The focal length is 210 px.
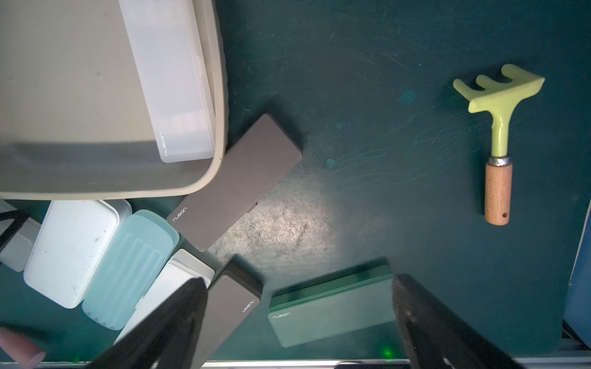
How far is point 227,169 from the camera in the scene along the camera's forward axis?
0.257 metres

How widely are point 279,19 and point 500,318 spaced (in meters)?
0.517

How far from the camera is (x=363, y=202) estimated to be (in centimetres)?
28.7

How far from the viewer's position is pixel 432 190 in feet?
0.915

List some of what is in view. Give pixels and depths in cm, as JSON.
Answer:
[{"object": "wooden handle", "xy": [498, 193], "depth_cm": 25.4}]

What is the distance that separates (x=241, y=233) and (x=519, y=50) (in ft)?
1.316

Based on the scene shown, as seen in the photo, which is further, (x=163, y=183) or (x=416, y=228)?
(x=416, y=228)

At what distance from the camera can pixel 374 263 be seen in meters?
0.312

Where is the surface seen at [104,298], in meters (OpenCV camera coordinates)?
(-0.298, 0.178, 0.325)

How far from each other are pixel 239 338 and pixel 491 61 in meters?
0.518

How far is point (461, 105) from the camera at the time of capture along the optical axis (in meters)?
0.250

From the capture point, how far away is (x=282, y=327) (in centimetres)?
31.9

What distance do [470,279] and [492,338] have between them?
12.1cm

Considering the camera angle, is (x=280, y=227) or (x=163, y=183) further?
(x=280, y=227)

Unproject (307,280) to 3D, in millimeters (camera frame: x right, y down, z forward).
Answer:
(21, 151, 326)

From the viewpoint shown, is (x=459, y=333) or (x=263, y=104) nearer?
(x=459, y=333)

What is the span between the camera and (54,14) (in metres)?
0.235

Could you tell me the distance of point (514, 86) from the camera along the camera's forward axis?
0.705ft
